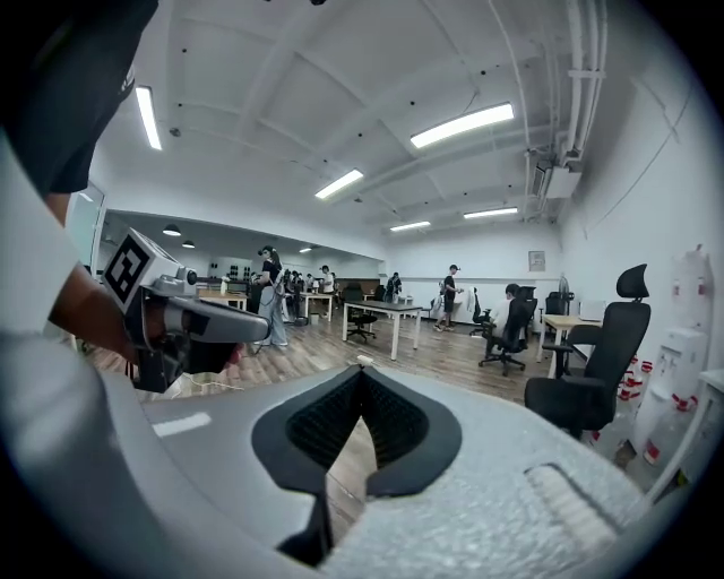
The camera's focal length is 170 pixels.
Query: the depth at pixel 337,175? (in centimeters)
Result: about 354.9 cm
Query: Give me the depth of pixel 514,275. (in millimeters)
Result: about 3816 mm
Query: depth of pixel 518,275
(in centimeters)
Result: about 372.8 cm
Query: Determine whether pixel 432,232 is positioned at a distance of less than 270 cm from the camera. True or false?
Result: false
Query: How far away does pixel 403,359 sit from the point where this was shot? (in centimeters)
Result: about 243.1 cm
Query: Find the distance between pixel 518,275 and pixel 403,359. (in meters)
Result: about 4.132 m
